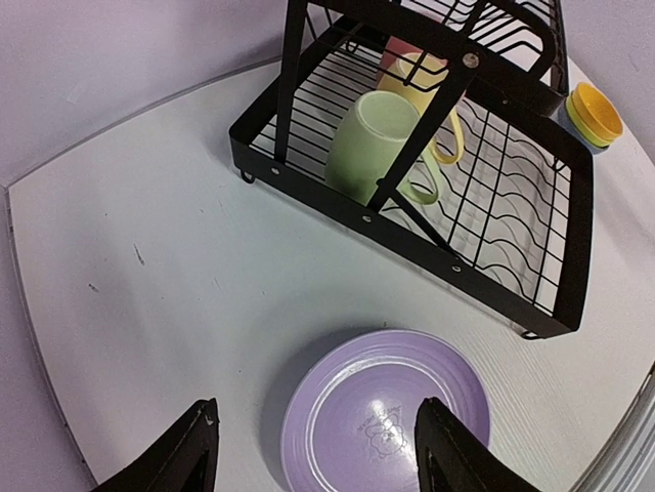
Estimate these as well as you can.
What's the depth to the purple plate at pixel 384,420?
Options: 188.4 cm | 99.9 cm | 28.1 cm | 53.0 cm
28.1 cm

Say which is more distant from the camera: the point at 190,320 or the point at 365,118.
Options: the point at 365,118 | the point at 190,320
the point at 190,320

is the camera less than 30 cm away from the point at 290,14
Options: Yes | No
Yes

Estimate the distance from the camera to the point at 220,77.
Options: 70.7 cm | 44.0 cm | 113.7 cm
44.0 cm

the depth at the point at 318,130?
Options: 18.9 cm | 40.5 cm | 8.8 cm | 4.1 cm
40.5 cm

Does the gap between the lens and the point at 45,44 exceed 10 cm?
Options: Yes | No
Yes

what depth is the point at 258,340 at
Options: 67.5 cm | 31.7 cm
31.7 cm

